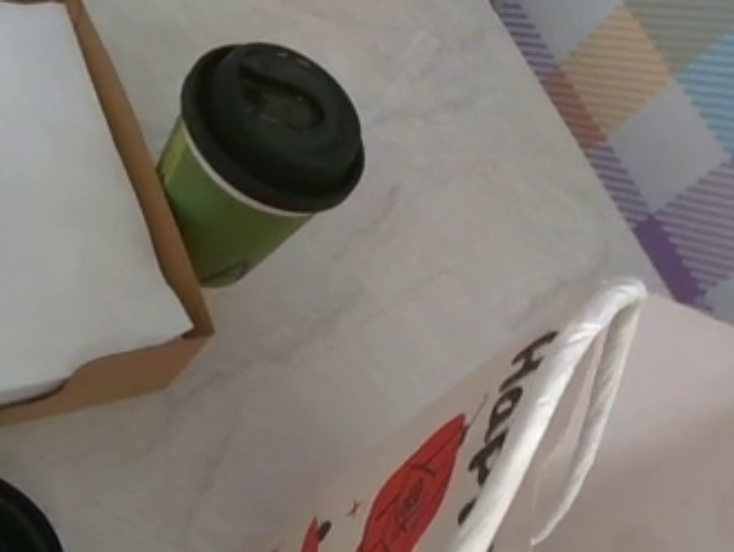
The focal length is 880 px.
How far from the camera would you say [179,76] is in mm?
539

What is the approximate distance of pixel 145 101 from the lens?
1.688 ft

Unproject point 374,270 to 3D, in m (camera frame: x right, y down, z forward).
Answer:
(0.006, -0.003, 0.545)

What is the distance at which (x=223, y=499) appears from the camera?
1.348 feet

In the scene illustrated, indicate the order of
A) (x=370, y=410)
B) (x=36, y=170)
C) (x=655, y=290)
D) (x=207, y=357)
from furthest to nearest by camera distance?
(x=655, y=290), (x=370, y=410), (x=207, y=357), (x=36, y=170)

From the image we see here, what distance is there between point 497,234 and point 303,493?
273mm

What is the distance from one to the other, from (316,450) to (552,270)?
273 mm

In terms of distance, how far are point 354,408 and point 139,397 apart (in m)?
0.121

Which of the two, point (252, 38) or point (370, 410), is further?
point (252, 38)

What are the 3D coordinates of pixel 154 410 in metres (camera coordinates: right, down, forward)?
(-0.100, 0.064, 0.417)

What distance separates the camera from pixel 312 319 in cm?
49.7

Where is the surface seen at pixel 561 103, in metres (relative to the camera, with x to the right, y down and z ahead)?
(0.193, -0.170, 0.861)

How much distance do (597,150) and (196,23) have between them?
1.406ft

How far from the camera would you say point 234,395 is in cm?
44.4

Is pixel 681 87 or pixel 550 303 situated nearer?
pixel 550 303

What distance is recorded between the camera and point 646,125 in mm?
800

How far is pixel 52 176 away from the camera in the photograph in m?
0.401

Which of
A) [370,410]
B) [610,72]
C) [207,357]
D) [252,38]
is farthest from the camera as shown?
[610,72]

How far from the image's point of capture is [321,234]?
1.762 ft

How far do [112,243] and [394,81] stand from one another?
1.063ft

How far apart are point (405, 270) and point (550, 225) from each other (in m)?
0.169

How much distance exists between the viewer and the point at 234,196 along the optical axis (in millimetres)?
381
